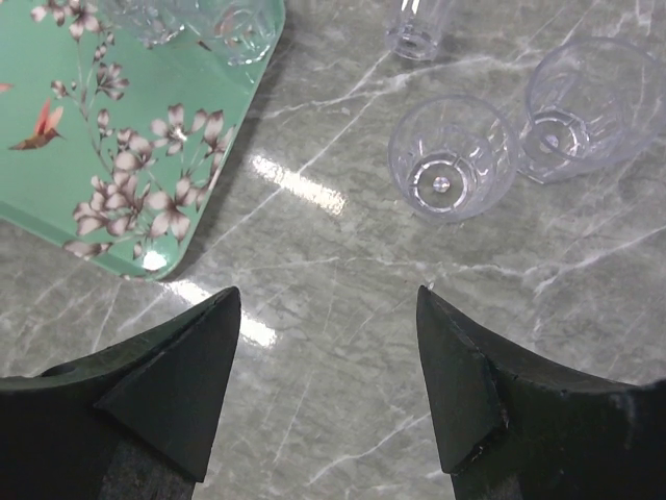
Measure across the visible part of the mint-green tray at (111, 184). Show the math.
True size ~ 22.0 cm
Edges: (68, 249), (132, 38)
Size in the image = sqrt((132 - 68)**2 + (249 - 38)**2) = 220 px
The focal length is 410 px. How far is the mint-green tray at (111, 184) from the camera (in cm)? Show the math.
Distance = focal length * true size / size in the image = 410 * 22.0 / 220 = 41.0 cm
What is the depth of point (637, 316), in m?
0.323
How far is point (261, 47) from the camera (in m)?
0.387
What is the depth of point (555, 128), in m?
0.343
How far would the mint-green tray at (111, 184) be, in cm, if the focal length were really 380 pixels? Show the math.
Distance = focal length * true size / size in the image = 380 * 22.0 / 220 = 38.0 cm
